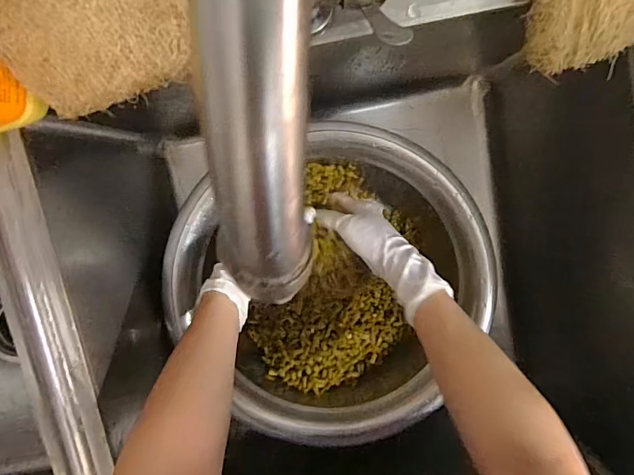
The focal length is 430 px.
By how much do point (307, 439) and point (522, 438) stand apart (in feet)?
0.902

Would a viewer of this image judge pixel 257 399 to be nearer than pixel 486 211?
Yes

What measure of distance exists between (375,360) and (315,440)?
124 millimetres

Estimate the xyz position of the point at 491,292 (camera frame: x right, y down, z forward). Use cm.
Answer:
(20.1, 6.4, 49.0)

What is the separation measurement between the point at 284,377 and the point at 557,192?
0.411m

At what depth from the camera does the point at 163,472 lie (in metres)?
0.310

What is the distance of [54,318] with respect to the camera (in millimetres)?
329

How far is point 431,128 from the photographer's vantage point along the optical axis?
57.9 centimetres

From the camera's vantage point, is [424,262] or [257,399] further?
[257,399]

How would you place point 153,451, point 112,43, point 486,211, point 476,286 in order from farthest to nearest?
point 486,211 → point 476,286 → point 153,451 → point 112,43

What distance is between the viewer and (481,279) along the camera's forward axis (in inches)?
19.09

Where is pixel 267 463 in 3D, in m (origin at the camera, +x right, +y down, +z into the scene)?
(-0.067, 0.309, 0.584)

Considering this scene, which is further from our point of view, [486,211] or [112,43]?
[486,211]

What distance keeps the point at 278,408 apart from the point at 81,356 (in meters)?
0.249

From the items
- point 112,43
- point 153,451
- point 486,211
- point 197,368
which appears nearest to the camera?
point 112,43

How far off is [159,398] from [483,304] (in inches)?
13.86

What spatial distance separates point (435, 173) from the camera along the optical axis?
1.541 ft

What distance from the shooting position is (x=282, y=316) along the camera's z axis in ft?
1.802

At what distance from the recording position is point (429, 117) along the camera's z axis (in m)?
0.576

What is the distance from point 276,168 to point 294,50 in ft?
0.061

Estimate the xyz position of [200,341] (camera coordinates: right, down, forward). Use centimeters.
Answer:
(-10.4, 9.4, 38.2)

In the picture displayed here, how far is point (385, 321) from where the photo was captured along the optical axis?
56.5 centimetres

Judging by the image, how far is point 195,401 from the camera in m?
0.350
